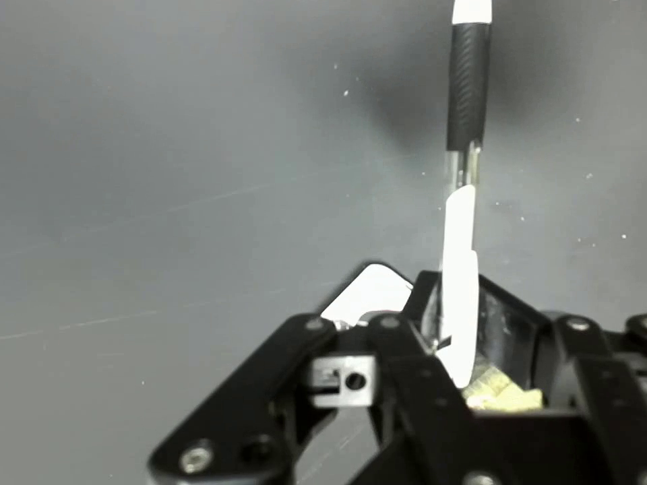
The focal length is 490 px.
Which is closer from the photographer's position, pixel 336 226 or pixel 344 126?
pixel 344 126

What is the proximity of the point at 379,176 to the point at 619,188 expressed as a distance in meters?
0.120

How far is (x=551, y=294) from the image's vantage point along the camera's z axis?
10.63 inches

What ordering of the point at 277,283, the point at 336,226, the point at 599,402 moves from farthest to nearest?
the point at 277,283 → the point at 336,226 → the point at 599,402

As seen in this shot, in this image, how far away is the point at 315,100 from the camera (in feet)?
0.799

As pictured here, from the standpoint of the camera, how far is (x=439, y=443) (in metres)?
0.077

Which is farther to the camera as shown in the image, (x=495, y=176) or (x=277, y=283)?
(x=277, y=283)

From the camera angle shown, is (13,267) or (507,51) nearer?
(507,51)

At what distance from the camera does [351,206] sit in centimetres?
26.7

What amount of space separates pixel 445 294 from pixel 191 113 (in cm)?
17.1

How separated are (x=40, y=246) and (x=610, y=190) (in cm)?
32.5

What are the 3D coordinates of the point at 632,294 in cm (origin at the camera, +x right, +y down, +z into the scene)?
(17.2, 2.9, 26.2)

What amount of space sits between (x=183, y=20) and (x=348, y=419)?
0.200 meters

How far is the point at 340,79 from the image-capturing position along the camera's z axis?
237 mm

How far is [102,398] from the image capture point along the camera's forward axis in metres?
0.371

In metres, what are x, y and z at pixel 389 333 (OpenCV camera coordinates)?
(0.016, 0.022, 0.120)

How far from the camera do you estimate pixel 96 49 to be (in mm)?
251

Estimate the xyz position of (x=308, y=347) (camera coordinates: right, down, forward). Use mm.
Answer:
(-3, 24, 113)

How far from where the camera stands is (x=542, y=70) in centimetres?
21.8

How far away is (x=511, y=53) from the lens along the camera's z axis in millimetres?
217

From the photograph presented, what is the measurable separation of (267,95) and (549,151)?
0.141 meters

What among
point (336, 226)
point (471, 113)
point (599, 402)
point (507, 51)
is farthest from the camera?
point (336, 226)

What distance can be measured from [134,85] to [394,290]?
17.3 centimetres
